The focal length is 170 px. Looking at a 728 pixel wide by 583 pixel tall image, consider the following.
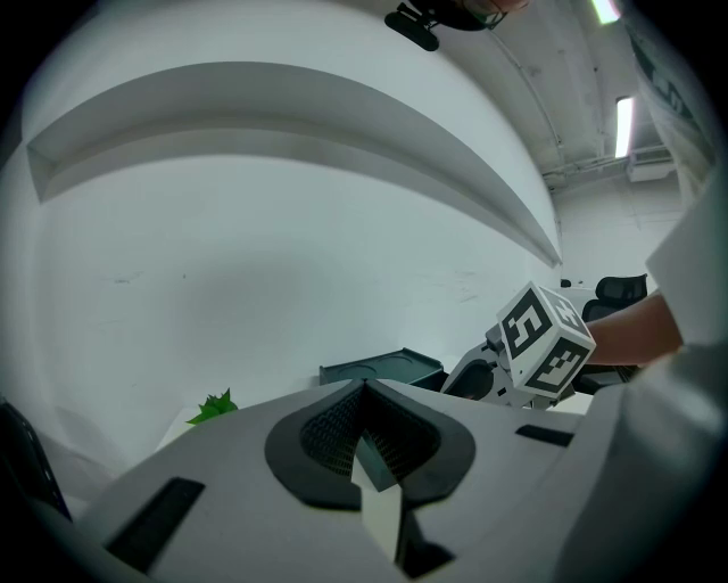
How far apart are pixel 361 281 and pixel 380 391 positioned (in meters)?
0.355

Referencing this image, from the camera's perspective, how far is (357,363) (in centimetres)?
39.7

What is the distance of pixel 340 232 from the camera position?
1.345ft

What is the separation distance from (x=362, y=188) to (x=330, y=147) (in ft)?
0.503

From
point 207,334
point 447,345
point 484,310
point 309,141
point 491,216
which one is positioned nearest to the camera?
point 207,334

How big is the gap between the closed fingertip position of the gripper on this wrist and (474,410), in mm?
65

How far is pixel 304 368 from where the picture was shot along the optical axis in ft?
1.209

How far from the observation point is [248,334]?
0.319 m

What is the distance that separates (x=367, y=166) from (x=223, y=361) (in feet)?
2.064

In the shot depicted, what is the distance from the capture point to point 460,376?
0.687ft

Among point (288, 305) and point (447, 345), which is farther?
point (447, 345)

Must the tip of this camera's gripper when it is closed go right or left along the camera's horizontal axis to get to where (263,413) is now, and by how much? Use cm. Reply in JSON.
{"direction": "left", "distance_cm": 5.3}

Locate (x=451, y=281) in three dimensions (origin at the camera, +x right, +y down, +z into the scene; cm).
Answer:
(33.0, -4.1, 59.9)

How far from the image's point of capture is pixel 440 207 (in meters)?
0.584

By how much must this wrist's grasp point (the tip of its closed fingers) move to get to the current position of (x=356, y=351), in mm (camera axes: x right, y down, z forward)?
(-24, 97, 317)

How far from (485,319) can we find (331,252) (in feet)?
2.568

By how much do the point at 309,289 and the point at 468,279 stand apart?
0.627 metres

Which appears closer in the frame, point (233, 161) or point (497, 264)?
point (233, 161)

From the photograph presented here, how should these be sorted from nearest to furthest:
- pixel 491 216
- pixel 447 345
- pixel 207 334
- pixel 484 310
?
1. pixel 207 334
2. pixel 447 345
3. pixel 484 310
4. pixel 491 216

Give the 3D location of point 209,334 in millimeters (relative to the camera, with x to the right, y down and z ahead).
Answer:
(-317, 86, 282)

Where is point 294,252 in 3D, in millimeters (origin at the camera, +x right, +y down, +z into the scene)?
(-153, -90, 362)

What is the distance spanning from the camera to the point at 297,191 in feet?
1.185

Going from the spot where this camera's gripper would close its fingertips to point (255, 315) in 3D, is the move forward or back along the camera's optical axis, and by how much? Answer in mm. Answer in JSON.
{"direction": "forward", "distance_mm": 216}

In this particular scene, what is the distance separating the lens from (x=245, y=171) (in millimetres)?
304

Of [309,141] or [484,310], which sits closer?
[309,141]

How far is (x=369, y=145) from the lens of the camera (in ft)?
1.470

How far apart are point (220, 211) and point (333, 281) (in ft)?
1.003
